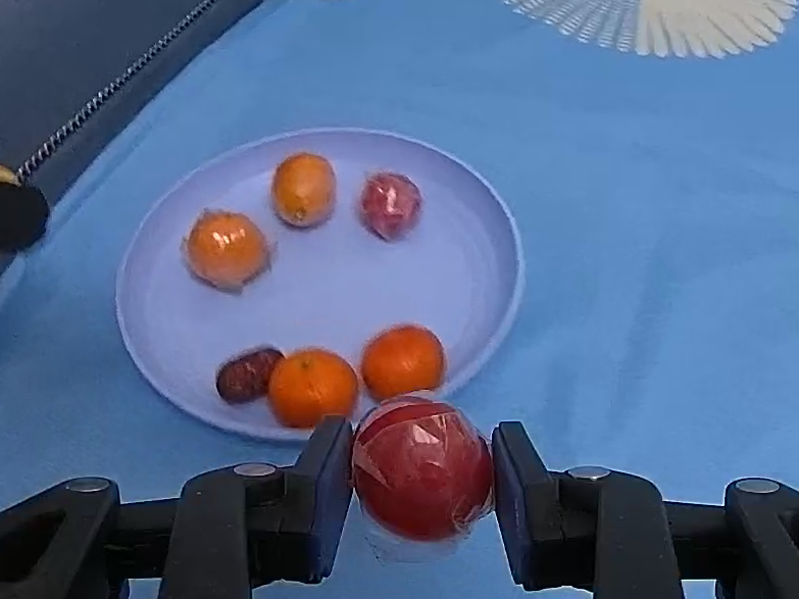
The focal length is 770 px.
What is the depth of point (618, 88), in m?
0.499
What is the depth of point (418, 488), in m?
0.128
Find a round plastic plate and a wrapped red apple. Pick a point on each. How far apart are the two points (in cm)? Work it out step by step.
Round plastic plate: at (482, 229), depth: about 39.5 cm
Wrapped red apple: at (420, 468), depth: about 12.9 cm
Gap across the image: about 6.0 cm
Depth gap = 39.5 - 12.9 = 26.6 cm
Distance = sqrt(gap across the image^2 + depth gap^2) = sqrt(6.0^2 + 26.6^2) = 27.3 cm
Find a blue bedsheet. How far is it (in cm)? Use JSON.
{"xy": [737, 290], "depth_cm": 37.7}
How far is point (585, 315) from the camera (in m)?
0.373
